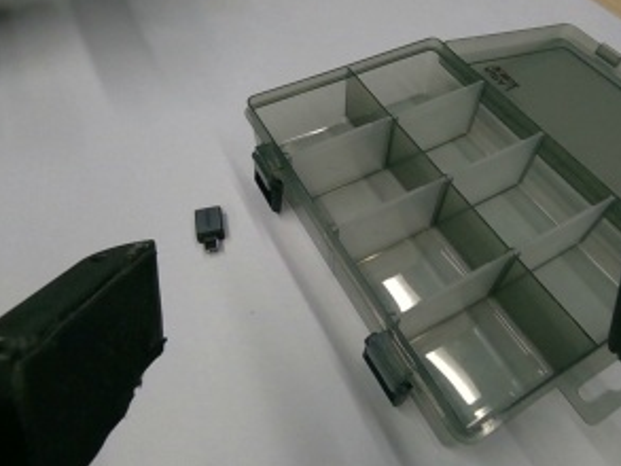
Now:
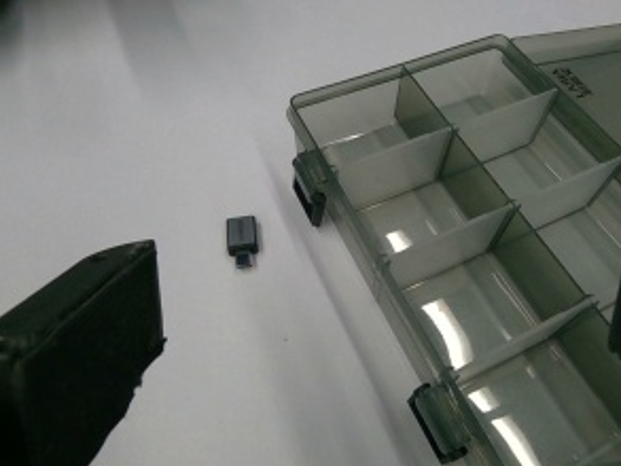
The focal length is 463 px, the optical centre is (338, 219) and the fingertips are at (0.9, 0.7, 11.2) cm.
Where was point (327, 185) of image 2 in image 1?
[283, 172]
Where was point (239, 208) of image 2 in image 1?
[205, 200]
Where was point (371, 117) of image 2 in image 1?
[324, 115]
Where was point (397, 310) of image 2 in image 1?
[348, 274]
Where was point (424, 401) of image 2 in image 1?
[373, 347]
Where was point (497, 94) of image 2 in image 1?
[437, 91]
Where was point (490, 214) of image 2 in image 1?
[426, 187]
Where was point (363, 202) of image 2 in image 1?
[319, 189]
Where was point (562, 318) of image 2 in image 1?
[490, 269]
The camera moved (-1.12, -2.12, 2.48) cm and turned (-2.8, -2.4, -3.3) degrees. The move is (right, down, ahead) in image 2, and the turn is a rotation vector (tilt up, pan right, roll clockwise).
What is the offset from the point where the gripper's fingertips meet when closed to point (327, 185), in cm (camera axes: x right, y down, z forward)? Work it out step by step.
In image 1: (283, 172)
Lens distortion: small
Without the rotation = (283, 172) rotated by (2.8, 2.4, 3.3) degrees = (306, 147)
Parallax in y = 147 - 185 = -38 px
Pixels from centre = 147 - 219 = -72 px
Depth = (focal length * move down - pixels from centre * move ahead) / parallax = (463 * (-2.12) - (-72) * 2.48) / (-38) = (-981.56 - (-178.56)) / (-38) = -803 / (-38) = 21.1 cm
Right of the camera = (x - centre x) * depth / focal length = (327 - 338) * 21.1 / 463 = -0.5 cm
Down from the camera = (y - centre y) * depth / focal length = (185 - 219) * 21.1 / 463 = -1.5 cm
From the fingertips = (right, down, depth) - fingertips = (-0.5, -1.5, 21.1) - (0.9, 0.7, 11.2) = (-1.4, -2.2, 9.9) cm
If I closed now, would that point be between the fingertips? no
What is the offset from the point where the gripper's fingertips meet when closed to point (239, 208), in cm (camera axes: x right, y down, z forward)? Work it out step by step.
In image 1: (205, 200)
Lens distortion: small
Without the rotation = (205, 200) rotated by (2.8, 2.4, 3.3) degrees = (227, 171)
Parallax in y = 171 - 208 = -37 px
Pixels from centre = 171 - 219 = -48 px
Depth = (focal length * move down - pixels from centre * move ahead) / parallax = (463 * (-2.12) - (-48) * 2.48) / (-37) = (-981.56 - (-119.04)) / (-37) = -862.52 / (-37) = 23.3 cm
Right of the camera = (x - centre x) * depth / focal length = (239 - 338) * 23.3 / 463 = -5.0 cm
Down from the camera = (y - centre y) * depth / focal length = (208 - 219) * 23.3 / 463 = -0.6 cm
From the fingertips = (right, down, depth) - fingertips = (-5.0, -0.6, 23.3) - (0.9, 0.7, 11.2) = (-5.9, -1.3, 12.1) cm
If I closed now, would that point be between the fingertips? no
